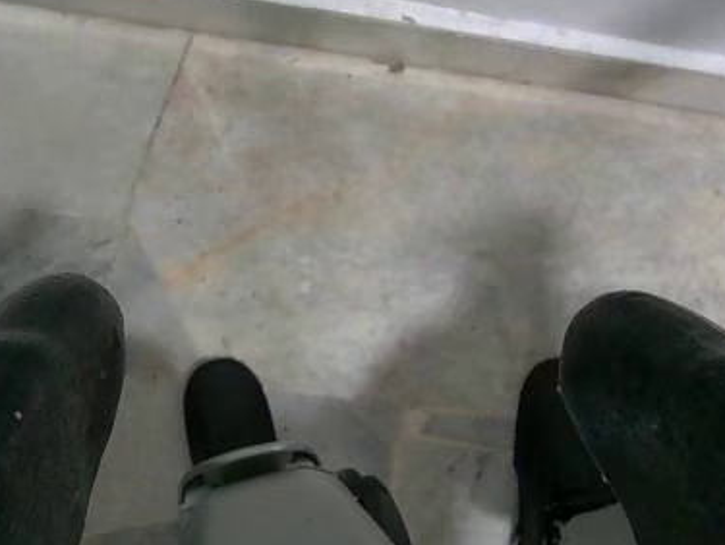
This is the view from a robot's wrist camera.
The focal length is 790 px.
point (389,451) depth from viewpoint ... 25.9 inches.
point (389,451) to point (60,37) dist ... 17.3 inches.
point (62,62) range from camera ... 24.6 inches.
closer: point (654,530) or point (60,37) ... Point (654,530).
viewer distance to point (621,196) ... 27.8 inches.
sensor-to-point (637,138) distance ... 28.0 inches.
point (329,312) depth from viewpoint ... 25.8 inches.
